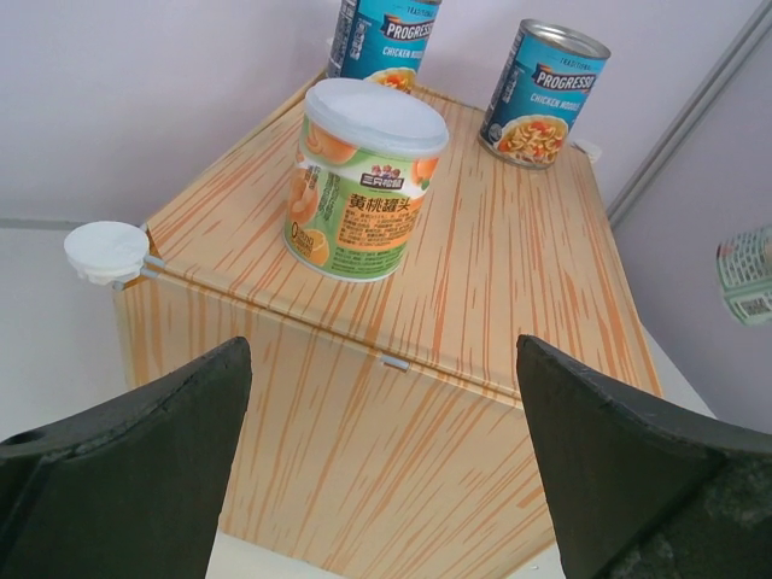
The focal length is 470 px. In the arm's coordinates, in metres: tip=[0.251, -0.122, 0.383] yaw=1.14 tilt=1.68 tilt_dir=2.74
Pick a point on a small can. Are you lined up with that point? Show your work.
Small can: pixel (553, 66)
Going straight down, the gripper lands at: (340, 440)
Error right in the picture ≈ 0.145 m
Error up in the picture ≈ 0.325 m
Picture right, in the arm's axes = (cos(yaw), sin(yaw)) = (cos(1.14), sin(1.14)) = (0.418, 0.909)
Picture up, in the arm's axes = (-sin(yaw), cos(yaw)) = (-0.909, 0.418)
Move = error right × picture right + error up × picture up = 0.145 × (0.418, 0.909) + 0.325 × (-0.909, 0.418) = (-0.235, 0.268) m
Goal = tip + move = (0.251, -0.122) + (-0.235, 0.268) = (0.016, 0.146) m
Distance to move = √((-0.235)² + 0.268²) = 0.356 m
Lined up (within 0.02 m)? 0.356 ≥ 0.02, so no
